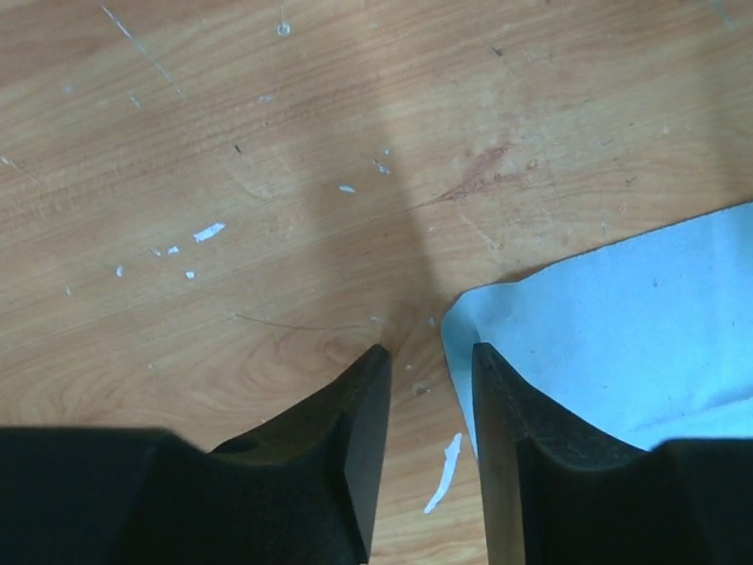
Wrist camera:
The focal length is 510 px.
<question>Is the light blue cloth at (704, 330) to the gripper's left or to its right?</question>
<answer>Right.</answer>
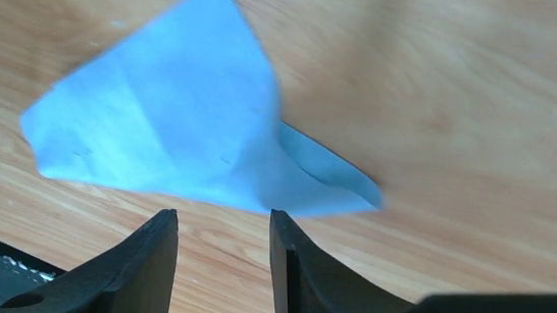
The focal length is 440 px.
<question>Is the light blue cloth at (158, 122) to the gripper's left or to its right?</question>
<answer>Left.</answer>
